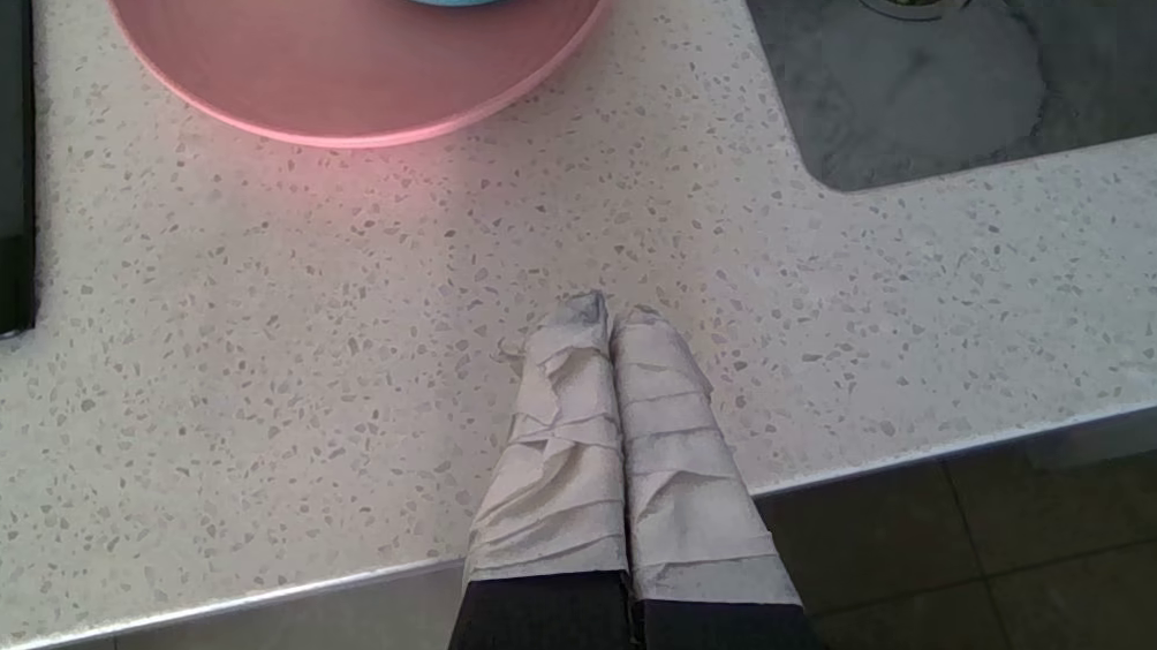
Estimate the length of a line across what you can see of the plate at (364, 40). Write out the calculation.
Real size ≈ 16.6 cm
Edge pixels: (128, 40), (583, 40)
Size in the image = 583 − 128 = 455 px
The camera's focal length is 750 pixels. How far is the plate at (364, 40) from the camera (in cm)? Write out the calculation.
Distance = focal length × real size ÷ size in the image = 750 × 16.6 ÷ 455 = 27.4 cm
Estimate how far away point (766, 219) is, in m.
0.29
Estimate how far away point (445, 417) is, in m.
0.27
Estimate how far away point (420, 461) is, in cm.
26.2
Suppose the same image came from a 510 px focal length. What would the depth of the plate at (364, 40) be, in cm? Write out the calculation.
Distance = focal length × real size ÷ size in the image = 510 × 16.6 ÷ 455 = 18.6 cm
